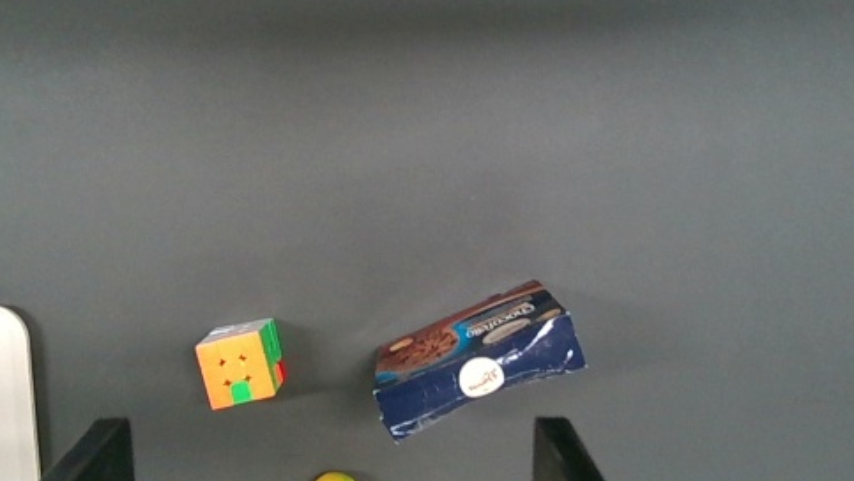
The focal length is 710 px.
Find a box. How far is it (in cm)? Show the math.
Pixel: (515, 336)
Opposite edges: (375, 395), (572, 318)
Size in pixels = sqrt((572 - 375)^2 + (395 - 318)^2) = 212 px
Real size ≈ 15.5 cm
Depth = focal length * real size / size in pixels = 710 * 15.5 / 212 = 51.9 cm
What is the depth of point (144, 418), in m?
0.648
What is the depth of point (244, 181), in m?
0.623
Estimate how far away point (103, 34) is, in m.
0.621
